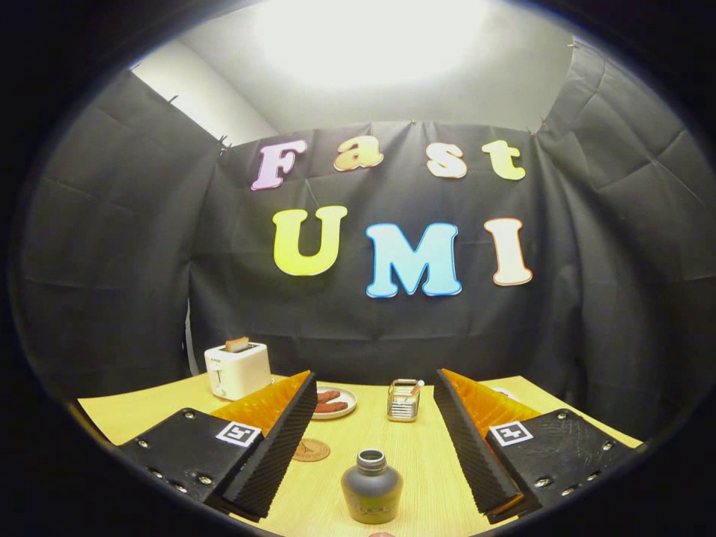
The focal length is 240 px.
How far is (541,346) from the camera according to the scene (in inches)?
24.76

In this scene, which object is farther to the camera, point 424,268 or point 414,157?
point 414,157

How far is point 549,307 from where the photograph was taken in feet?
2.135

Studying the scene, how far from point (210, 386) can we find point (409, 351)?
0.656m

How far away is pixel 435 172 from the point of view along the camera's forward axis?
892 millimetres

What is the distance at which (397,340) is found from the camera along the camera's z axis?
2.538 feet

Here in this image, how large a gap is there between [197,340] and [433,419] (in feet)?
3.792

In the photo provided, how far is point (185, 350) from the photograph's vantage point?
3.184ft

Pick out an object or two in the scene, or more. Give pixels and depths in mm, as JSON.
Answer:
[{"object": "light wooden table", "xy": [416, 455], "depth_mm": 302}, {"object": "round brown wooden coaster", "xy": [311, 450], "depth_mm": 330}]

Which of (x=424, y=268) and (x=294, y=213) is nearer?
(x=424, y=268)

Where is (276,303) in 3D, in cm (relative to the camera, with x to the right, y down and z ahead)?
(-32.6, 15.4, 92.6)

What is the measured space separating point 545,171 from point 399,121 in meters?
0.768

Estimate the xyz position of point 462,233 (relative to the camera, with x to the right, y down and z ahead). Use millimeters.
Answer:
(364, -147, 800)

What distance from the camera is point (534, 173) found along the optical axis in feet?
2.572

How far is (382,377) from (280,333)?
17.08 inches

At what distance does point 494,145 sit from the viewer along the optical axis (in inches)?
34.01

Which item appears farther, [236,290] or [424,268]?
[236,290]

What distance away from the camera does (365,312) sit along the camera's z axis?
824 mm
